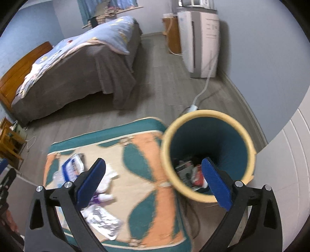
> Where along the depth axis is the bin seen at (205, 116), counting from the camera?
342 millimetres
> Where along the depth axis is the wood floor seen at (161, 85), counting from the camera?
906 millimetres
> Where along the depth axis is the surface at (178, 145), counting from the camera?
386 millimetres
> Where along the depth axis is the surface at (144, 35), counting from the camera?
2346 millimetres
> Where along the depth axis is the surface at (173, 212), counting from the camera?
222 millimetres
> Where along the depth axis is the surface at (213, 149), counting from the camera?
428 millimetres
